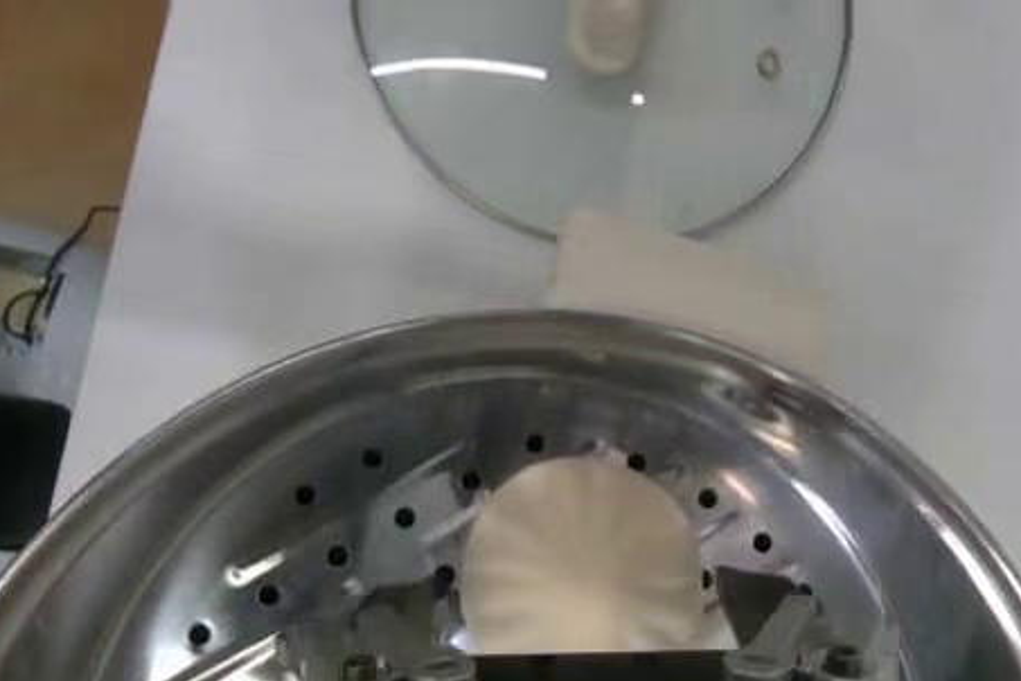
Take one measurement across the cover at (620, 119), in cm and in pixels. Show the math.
Physical size: about 24.7 cm
Edge pixels: (391, 119), (826, 119)
Size in the image = 826 - 391 = 435 px
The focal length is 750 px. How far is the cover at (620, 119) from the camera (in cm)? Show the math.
Depth = focal length * physical size / size in the image = 750 * 24.7 / 435 = 42.6 cm
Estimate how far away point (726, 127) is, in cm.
42.1
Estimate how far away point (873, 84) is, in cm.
43.7
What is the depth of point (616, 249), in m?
0.22
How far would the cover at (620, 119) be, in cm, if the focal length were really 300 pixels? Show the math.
Depth = focal length * physical size / size in the image = 300 * 24.7 / 435 = 17.0 cm
